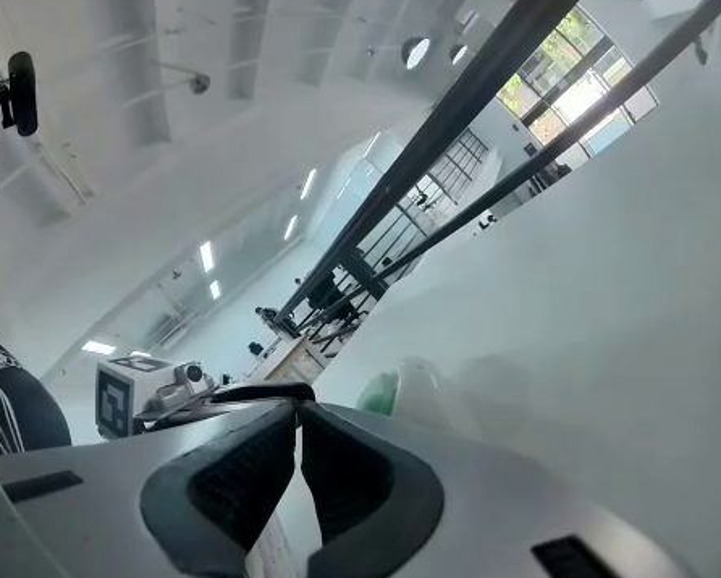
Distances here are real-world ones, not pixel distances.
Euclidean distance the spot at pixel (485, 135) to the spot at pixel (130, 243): 28.5ft
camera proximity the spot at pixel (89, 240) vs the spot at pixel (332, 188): the spot at pixel (89, 240)
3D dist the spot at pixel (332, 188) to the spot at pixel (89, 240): 19.7ft
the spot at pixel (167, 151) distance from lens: 7.8ft
